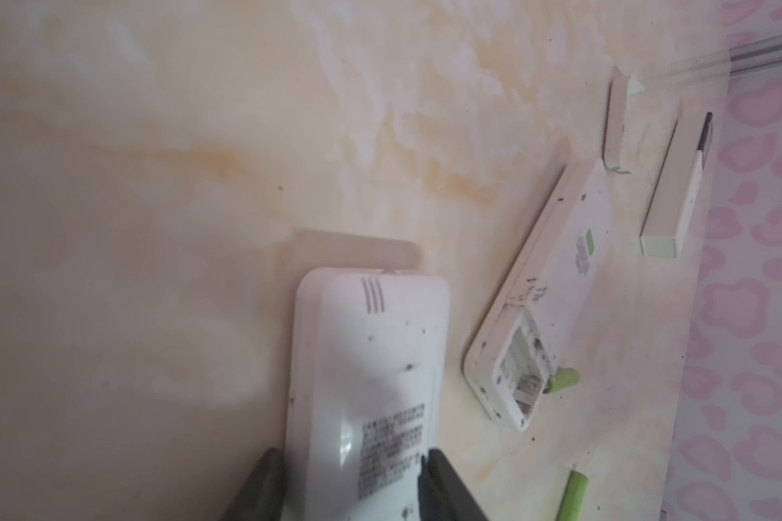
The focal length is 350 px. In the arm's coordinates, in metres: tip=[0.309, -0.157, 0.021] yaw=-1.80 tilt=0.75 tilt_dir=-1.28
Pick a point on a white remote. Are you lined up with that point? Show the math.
White remote: pixel (368, 347)
Where the gripper would land if it went straight down: (348, 471)
Error right in the image ≈ 0.005 m
Error up in the image ≈ 0.032 m
Image right, in the arm's axes = (cos(yaw), sin(yaw)) = (cos(-1.80), sin(-1.80)) = (-0.227, -0.974)
Image up, in the arm's axes = (-sin(yaw), cos(yaw)) = (0.974, -0.227)
Move = error right × image right + error up × image up = 0.005 × (-0.227, -0.974) + 0.032 × (0.974, -0.227) = (0.030, -0.012) m
New position = tip + move = (0.309, -0.157) + (0.030, -0.012) = (0.339, -0.169) m
Length of the move = √(0.030² + (-0.012)²) = 0.032 m
Lined up (within 0.02 m)? 0.032 ≥ 0.02, so no
